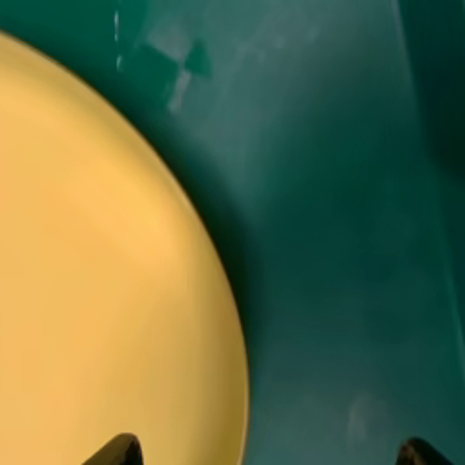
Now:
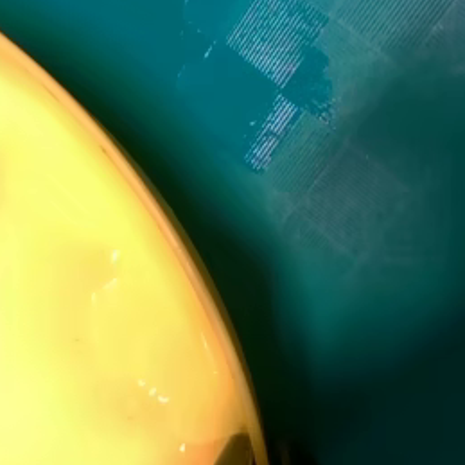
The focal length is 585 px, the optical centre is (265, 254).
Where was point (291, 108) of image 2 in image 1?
[188, 75]
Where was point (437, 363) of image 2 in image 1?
[291, 210]
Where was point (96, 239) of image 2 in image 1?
[78, 170]
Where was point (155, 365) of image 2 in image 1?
[127, 243]
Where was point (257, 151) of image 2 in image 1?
[171, 101]
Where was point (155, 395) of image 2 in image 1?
[129, 263]
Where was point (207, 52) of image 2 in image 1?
[133, 48]
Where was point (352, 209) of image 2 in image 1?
[231, 128]
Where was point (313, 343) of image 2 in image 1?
[221, 212]
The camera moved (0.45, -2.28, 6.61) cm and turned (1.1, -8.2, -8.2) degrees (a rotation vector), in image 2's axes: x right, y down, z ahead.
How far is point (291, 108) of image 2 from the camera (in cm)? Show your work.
Match in image 1: (188, 75)
Lens distortion: small
With the camera's turn undone = (188, 75) rotated by (-1.1, 8.2, 8.2) degrees = (297, 85)
Shift in y = 85 − 108 = -23 px
Pixels from centre = 85 − 254 = -169 px
Depth = (focal length × move down − pixels from centre × move ahead) ÷ shift = (585 × (-2.28) − (-169) × 6.61) ÷ (-23) = (-1333.8 − (-1117.09)) ÷ (-23) = -216.71 ÷ (-23) = 9.4 cm
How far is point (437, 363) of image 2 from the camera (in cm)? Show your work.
Match in image 1: (291, 210)
Lens distortion: small
With the camera's turn undone = (291, 210) rotated by (-1.1, 8.2, 8.2) degrees = (381, 231)
Shift in y = 231 − 363 = -132 px
Pixels from centre = 231 − 254 = -23 px
Depth = (focal length × move down − pixels from centre × move ahead) ÷ shift = (585 × (-2.28) − (-23) × 6.61) ÷ (-132) = (-1333.8 − (-152.03)) ÷ (-132) = -1181.77 ÷ (-132) = 9.0 cm
